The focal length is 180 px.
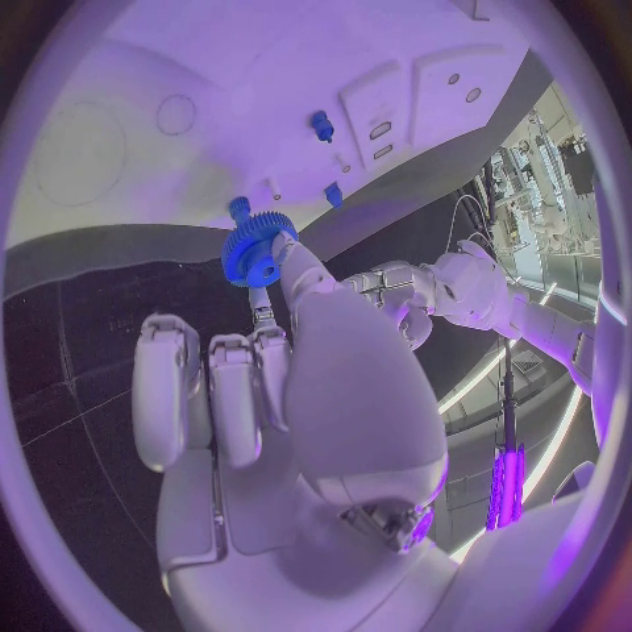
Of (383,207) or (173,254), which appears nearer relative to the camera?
(173,254)

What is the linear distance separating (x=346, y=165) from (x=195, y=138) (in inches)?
5.64

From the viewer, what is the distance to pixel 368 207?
0.347m

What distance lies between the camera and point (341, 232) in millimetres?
449

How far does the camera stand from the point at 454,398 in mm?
1852

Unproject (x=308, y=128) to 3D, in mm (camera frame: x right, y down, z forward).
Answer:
(-1, -123, 115)

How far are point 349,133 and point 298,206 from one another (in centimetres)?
11.3

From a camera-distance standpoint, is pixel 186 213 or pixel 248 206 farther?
pixel 248 206

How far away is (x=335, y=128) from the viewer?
12.3 centimetres

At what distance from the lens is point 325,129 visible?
107 mm

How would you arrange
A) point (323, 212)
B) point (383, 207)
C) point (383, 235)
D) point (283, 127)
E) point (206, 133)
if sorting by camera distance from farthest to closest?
point (383, 235), point (383, 207), point (323, 212), point (283, 127), point (206, 133)

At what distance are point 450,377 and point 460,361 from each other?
0.117 metres

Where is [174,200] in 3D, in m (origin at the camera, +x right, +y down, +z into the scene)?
(-0.113, -0.077, 0.111)

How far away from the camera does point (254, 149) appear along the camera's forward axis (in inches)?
4.45

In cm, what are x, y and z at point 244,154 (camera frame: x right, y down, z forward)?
(-5.2, -10.2, 11.3)

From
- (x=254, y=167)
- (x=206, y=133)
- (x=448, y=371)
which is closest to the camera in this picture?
(x=206, y=133)

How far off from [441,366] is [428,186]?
103.2cm

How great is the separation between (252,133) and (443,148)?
29.0 centimetres

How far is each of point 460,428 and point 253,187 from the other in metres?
3.685

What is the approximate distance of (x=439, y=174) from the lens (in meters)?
0.284

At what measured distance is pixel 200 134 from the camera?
0.078 meters

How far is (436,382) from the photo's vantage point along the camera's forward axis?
102.4 cm

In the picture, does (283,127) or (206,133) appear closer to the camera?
(206,133)
